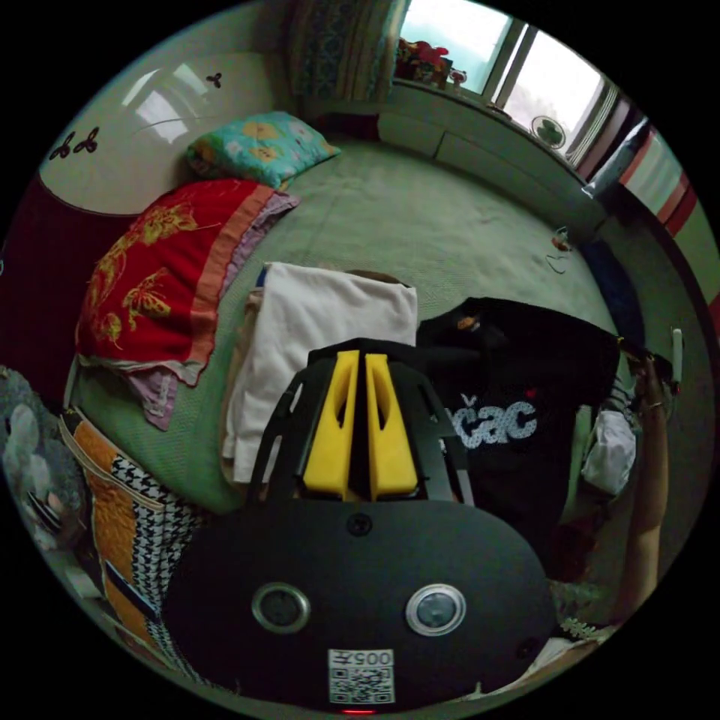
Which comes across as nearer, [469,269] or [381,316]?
[381,316]

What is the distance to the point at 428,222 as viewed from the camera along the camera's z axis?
0.590 m

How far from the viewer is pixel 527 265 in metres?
0.638

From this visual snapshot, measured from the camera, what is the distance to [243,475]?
0.231m

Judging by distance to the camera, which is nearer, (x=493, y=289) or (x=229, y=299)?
(x=229, y=299)

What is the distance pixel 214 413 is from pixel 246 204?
0.514m

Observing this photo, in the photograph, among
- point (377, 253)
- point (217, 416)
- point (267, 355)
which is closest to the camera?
point (267, 355)

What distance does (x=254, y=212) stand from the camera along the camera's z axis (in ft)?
1.386

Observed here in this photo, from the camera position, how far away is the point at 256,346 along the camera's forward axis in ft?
0.853

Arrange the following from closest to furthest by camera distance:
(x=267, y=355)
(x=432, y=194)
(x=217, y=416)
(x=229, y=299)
(x=267, y=355), (x=217, y=416), (x=229, y=299), (x=432, y=194)

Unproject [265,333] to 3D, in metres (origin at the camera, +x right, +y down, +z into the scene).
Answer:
(-0.132, -0.042, 0.267)

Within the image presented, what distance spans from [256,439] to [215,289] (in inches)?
13.25

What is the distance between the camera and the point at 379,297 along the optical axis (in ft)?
1.142

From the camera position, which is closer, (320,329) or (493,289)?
(320,329)

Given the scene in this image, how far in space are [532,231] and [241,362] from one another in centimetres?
145.5

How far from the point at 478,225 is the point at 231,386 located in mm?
978

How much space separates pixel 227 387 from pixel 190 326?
0.568ft

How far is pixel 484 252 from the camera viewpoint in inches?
23.24

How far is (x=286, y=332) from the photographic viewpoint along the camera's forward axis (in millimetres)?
284

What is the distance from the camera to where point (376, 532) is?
4.5 cm

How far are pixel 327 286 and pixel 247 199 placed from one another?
409 millimetres

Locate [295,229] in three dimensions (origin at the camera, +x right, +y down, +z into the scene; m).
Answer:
(-0.185, -0.377, 0.500)

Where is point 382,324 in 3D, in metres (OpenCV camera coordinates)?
(0.033, -0.066, 0.340)
